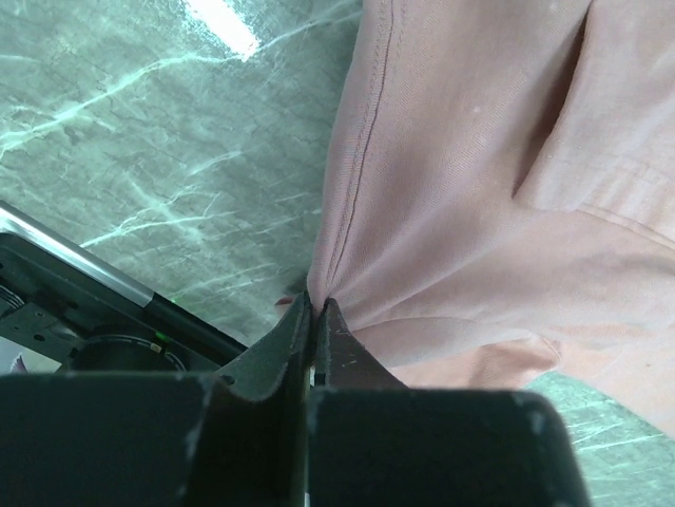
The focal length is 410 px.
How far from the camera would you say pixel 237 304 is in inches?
9.74

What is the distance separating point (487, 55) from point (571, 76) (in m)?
0.038

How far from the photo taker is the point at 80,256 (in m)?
0.219

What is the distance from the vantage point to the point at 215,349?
0.869 feet

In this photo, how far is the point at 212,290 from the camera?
9.44 inches

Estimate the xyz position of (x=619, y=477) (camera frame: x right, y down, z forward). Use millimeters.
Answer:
(297, 232, 427)

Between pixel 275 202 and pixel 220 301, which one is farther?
pixel 220 301

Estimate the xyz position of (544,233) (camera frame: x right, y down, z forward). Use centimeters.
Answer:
(11.0, -1.2, 21.6)

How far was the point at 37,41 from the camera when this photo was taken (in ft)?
0.511

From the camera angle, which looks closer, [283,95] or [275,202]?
[283,95]

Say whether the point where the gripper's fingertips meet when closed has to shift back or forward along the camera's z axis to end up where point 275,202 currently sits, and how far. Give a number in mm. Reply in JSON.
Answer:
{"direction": "forward", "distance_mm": 55}

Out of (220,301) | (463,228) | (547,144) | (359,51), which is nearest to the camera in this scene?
(359,51)

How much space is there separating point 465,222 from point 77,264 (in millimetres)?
206

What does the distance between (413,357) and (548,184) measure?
0.397 ft

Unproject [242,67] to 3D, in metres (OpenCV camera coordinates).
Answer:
(-0.038, -0.075, 0.164)

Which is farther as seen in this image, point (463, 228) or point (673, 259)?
point (673, 259)

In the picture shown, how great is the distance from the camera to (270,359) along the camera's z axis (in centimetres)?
8.8

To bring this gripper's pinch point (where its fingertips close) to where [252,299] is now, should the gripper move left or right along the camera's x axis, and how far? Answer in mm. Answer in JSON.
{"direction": "left", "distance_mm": 44}

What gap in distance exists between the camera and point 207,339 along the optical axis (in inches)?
10.25

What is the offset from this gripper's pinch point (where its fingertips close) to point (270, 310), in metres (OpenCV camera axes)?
(-0.034, 0.015, 0.102)

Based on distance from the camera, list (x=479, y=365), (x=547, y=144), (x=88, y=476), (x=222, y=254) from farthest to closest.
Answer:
(x=479, y=365), (x=222, y=254), (x=547, y=144), (x=88, y=476)

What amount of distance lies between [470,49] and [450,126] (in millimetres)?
29

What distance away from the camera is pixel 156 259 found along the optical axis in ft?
0.734

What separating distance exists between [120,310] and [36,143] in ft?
0.322

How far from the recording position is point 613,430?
36.1 centimetres

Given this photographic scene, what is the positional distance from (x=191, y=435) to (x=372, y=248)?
164 mm

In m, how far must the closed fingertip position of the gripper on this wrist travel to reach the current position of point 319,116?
0.083
